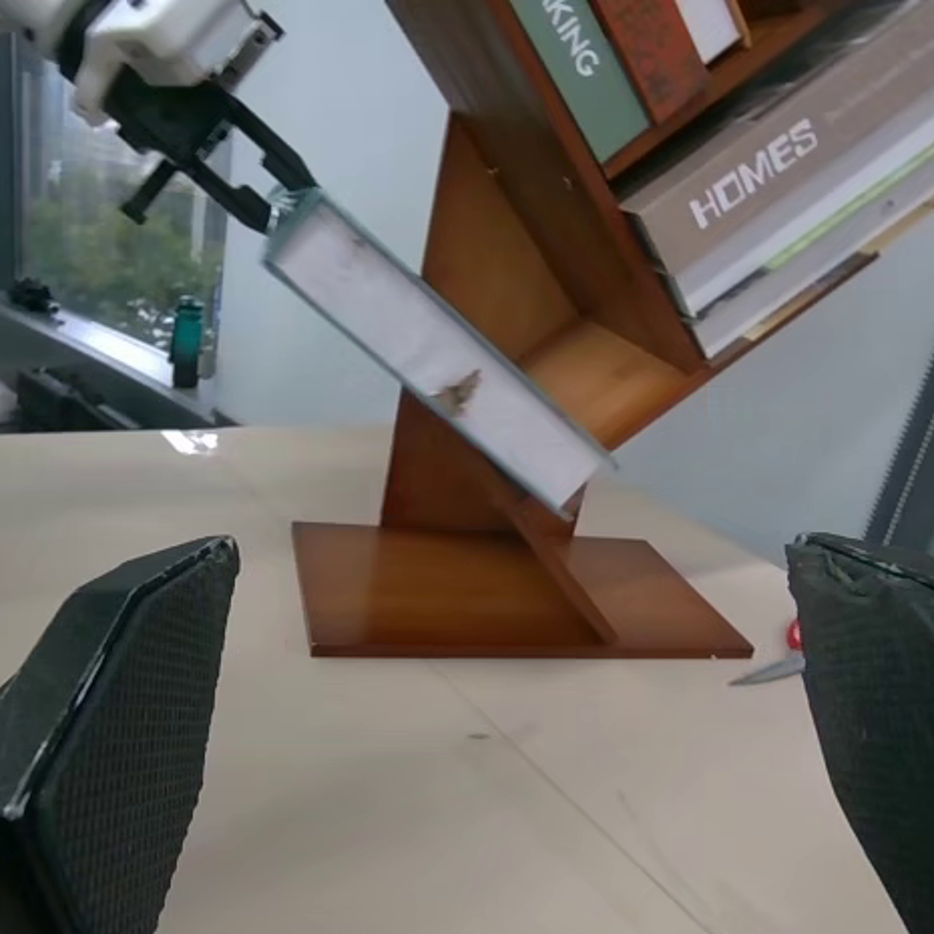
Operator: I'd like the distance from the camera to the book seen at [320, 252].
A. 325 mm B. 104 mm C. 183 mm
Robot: A
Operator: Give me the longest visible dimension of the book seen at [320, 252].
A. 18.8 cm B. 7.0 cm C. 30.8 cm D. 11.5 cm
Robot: A
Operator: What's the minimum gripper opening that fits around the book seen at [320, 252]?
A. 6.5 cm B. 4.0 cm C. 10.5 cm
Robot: B
